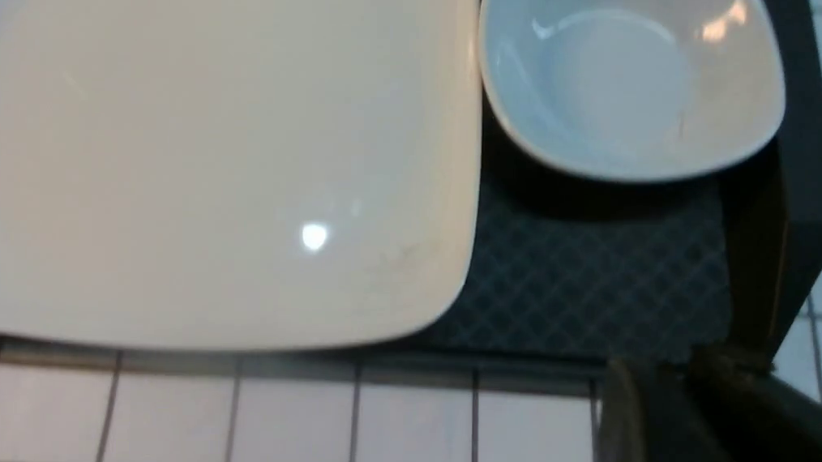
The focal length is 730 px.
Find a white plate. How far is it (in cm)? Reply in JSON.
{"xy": [179, 173], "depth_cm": 32.1}
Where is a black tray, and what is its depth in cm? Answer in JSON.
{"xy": [622, 271], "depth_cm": 31.4}
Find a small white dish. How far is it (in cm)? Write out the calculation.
Pixel: (629, 52)
Edges: (481, 59), (777, 50)
Span in pixels = sqrt((777 - 481)^2 + (59 - 50)^2) = 296 px
Physical span ≈ 12.7 cm
Depth = focal length * physical span / span in pixels = 730 * 12.7 / 296 = 31.3 cm
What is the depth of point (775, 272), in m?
0.293
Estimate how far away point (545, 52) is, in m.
0.341
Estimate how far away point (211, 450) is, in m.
0.292
